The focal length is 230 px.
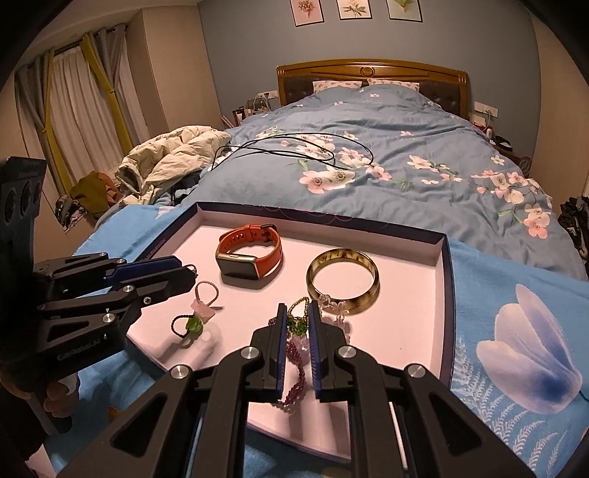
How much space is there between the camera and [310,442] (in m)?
0.103

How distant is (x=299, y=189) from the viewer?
45.4 cm

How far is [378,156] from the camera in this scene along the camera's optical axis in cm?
67.1

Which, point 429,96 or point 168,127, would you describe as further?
point 168,127

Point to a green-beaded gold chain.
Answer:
[297, 319]

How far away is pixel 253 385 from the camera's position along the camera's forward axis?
0.218 feet

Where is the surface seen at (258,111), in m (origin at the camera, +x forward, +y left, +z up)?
(2.114, 0.413, 1.581)

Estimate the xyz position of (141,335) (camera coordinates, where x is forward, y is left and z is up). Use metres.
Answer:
(0.172, 0.151, -0.079)

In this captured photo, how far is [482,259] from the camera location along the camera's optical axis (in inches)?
6.75

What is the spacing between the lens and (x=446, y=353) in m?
0.110

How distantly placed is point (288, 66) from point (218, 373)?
251.3cm

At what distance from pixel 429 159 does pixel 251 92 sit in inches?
90.89

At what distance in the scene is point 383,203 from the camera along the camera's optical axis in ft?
1.350

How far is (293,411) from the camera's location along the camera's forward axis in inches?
4.72

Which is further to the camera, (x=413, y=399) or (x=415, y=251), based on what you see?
(x=415, y=251)

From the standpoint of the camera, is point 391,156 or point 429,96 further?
point 429,96

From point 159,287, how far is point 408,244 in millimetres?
204

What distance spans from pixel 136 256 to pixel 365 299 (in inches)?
11.76
